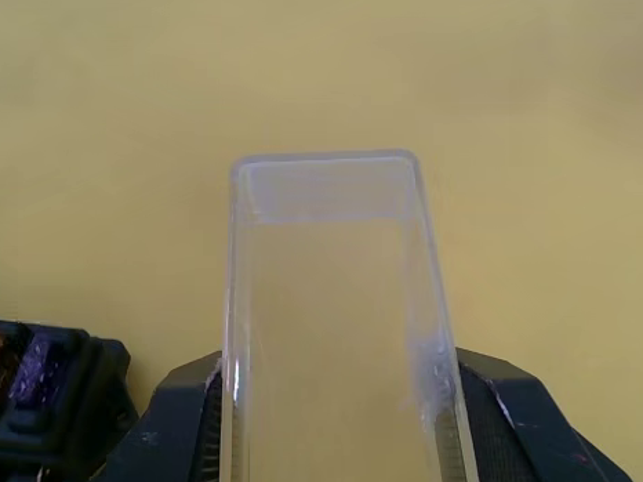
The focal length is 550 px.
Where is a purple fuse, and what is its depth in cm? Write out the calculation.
Position in the image: (42, 366)
Edges: (26, 408), (52, 341)
Apparent size = √((52 − 26)² + (408 − 341)²) = 72 px
Actual size ≈ 1.8 cm
Depth = focal length × actual size ÷ apparent size = 550 × 1.8 ÷ 72 = 13.8 cm
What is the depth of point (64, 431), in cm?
13.4
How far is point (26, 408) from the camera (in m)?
0.132
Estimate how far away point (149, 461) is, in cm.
6.5
